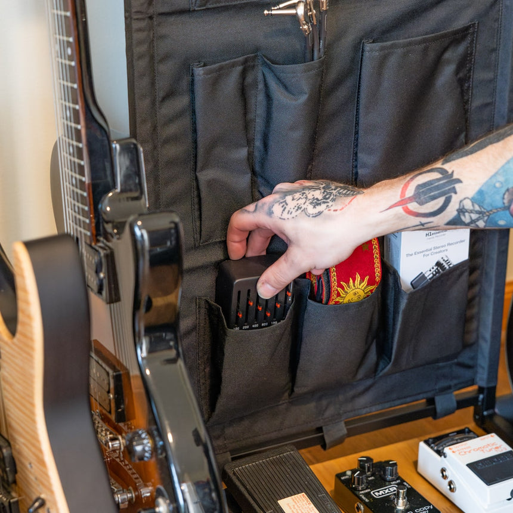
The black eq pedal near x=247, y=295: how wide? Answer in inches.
About 3 in across.
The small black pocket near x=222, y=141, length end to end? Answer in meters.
Best guess, 0.18 m.
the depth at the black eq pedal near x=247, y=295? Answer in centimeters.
Close to 113 cm.
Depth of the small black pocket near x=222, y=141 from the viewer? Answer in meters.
I'd estimate 1.11 m.
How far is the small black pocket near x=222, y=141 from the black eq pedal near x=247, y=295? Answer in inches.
Best guess: 6 in.
